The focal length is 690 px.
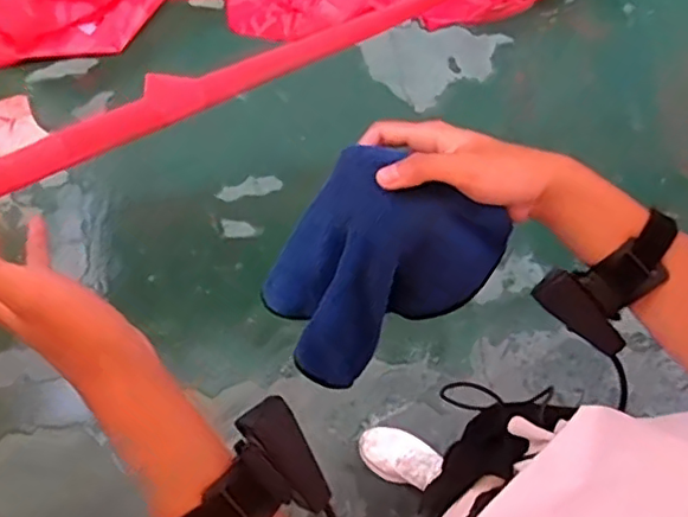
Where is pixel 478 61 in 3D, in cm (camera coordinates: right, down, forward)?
(38.6, -56.4, 197.9)

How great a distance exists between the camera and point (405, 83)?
1920mm

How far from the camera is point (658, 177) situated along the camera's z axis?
6.012ft

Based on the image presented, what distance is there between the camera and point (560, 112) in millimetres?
1986

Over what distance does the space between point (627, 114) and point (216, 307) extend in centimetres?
126.3

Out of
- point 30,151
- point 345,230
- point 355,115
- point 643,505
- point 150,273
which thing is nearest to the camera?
point 643,505

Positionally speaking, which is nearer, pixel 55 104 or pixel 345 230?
pixel 345 230

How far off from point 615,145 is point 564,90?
0.22 metres

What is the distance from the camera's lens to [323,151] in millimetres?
1950

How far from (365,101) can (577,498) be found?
5.227ft

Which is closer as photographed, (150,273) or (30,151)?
(30,151)

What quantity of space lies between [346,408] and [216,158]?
81.0 centimetres

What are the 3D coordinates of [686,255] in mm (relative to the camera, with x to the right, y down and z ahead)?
(224, -2, 454)

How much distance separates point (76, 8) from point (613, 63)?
1.52 meters

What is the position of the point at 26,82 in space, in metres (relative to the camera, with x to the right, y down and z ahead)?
(-0.896, -0.497, 1.959)

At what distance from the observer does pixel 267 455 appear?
1.351 ft

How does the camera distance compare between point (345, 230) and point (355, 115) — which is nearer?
point (345, 230)

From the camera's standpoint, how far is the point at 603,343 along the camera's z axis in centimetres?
49.9

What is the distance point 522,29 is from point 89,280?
1406 millimetres

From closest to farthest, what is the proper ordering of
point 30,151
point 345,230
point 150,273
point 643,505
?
1. point 643,505
2. point 30,151
3. point 345,230
4. point 150,273

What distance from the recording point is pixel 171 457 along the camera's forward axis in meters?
0.37

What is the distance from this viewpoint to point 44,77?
1.88 metres

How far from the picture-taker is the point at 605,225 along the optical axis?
467 mm
